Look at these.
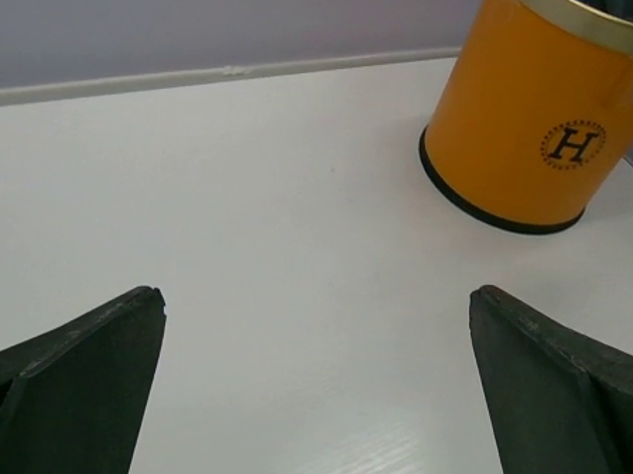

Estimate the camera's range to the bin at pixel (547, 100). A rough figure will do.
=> 0.53 meters
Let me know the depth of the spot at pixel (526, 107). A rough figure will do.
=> 0.54 meters
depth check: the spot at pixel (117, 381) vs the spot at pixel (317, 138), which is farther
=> the spot at pixel (317, 138)
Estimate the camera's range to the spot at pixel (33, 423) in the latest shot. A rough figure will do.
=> 0.09 meters
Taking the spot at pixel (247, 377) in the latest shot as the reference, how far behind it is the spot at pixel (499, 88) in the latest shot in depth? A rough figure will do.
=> 0.09 meters
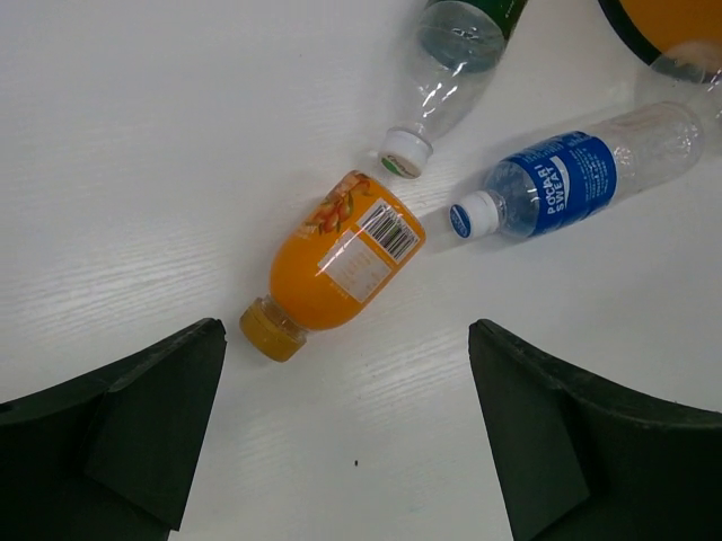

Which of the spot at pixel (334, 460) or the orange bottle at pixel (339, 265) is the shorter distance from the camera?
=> the orange bottle at pixel (339, 265)
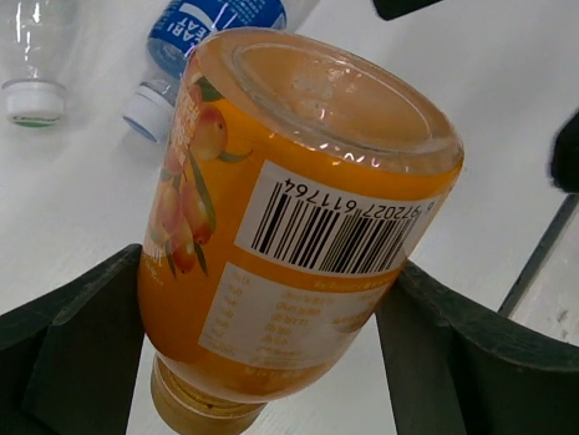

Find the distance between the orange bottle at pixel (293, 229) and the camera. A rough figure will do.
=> 0.09 meters
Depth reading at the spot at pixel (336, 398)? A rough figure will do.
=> 0.32 meters
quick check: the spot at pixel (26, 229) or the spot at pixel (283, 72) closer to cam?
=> the spot at pixel (283, 72)
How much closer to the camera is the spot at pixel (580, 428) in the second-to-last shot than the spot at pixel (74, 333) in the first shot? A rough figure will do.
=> 0.03 meters
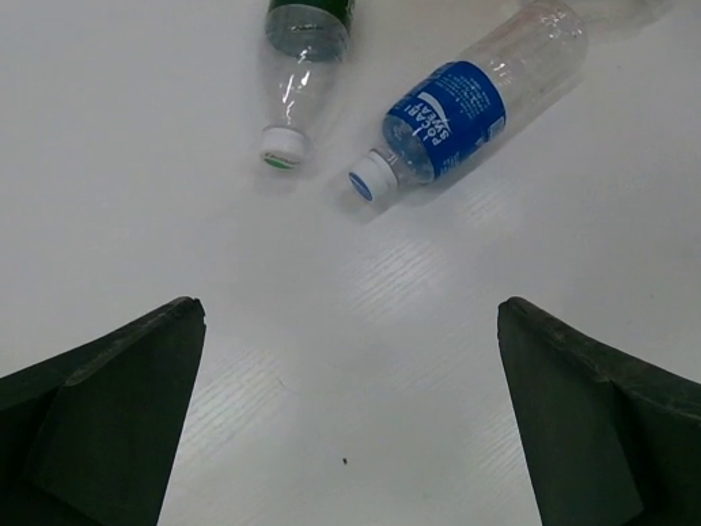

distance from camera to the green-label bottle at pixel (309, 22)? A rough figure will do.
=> 0.37 meters
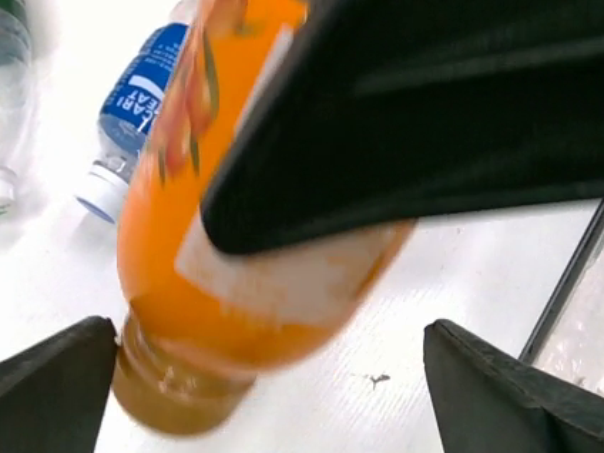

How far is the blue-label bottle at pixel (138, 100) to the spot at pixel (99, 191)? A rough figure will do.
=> 0.05 meters
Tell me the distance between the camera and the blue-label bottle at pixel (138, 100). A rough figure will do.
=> 0.30 meters
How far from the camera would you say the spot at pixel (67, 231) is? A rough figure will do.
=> 0.33 meters
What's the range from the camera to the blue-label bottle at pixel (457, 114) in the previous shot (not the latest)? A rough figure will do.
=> 0.35 meters
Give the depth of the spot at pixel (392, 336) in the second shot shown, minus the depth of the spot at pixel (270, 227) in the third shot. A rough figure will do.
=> 0.23 meters
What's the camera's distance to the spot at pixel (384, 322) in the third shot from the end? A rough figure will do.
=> 0.13 meters
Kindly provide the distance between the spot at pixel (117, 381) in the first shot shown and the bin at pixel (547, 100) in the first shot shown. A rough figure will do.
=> 0.51 meters
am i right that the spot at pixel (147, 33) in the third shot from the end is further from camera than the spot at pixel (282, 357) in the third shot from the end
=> yes
